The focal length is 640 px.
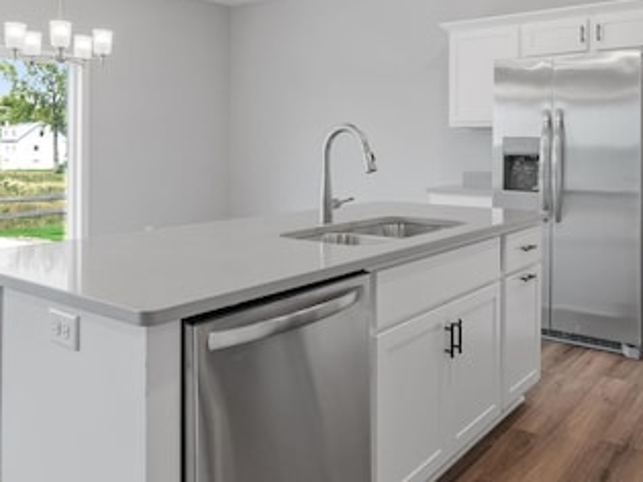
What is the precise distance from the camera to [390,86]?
566cm

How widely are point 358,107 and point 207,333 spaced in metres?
4.83

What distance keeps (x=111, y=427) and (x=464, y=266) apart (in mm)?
1322

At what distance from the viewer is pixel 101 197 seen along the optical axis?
5.93 m

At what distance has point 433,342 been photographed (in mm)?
2130

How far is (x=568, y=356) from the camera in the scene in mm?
3719

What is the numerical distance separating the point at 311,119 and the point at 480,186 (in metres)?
2.02

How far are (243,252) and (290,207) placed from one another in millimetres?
4769

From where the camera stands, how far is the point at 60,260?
180cm

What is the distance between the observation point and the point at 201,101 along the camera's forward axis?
6.69m

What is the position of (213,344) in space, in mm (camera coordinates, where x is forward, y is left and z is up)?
(1371, 217, -205)

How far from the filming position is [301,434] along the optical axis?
5.28ft

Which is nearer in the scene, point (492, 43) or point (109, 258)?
point (109, 258)

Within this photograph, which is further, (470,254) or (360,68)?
(360,68)

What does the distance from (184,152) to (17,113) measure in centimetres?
161

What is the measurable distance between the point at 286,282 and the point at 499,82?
3134 millimetres

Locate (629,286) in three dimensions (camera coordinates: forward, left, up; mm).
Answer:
(3620, -1795, -264)

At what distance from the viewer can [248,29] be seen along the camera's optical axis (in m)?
6.74

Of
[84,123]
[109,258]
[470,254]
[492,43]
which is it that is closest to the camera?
[109,258]

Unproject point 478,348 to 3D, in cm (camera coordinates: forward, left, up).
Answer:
(243, -60, -40)

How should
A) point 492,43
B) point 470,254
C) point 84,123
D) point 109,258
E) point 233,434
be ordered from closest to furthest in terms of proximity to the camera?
1. point 233,434
2. point 109,258
3. point 470,254
4. point 492,43
5. point 84,123

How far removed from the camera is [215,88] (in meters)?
6.83

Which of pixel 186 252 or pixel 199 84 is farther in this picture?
pixel 199 84
